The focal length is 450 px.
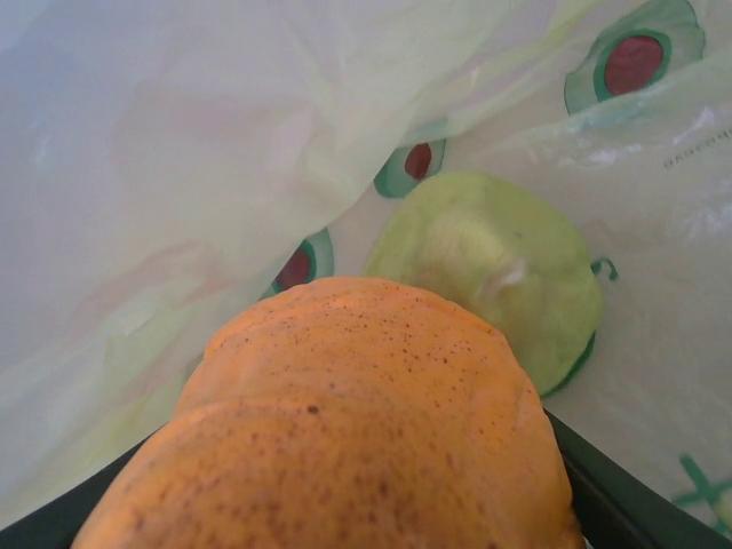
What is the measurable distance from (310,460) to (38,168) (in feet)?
1.177

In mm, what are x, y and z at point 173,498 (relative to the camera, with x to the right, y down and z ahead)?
(-22, 27, 53)

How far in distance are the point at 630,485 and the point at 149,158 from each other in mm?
313

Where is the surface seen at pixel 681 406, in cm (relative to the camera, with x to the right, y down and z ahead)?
(9.7, 4.1, 13.6)

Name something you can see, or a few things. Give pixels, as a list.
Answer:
- pale green fruit [492, 286]

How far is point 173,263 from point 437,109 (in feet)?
0.540

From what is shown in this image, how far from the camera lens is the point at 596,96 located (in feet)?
0.598

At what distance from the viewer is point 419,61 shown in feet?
0.771

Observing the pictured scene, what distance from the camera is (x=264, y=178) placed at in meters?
0.249

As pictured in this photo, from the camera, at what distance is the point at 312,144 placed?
24.4 cm

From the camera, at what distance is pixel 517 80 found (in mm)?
205

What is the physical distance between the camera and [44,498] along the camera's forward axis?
22.5cm

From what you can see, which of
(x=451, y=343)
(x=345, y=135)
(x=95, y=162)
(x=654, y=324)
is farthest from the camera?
(x=95, y=162)

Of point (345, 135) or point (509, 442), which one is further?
point (345, 135)

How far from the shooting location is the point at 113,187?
30.2cm

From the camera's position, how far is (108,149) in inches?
12.37

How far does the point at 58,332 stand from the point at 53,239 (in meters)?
0.075

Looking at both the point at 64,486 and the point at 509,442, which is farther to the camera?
the point at 64,486
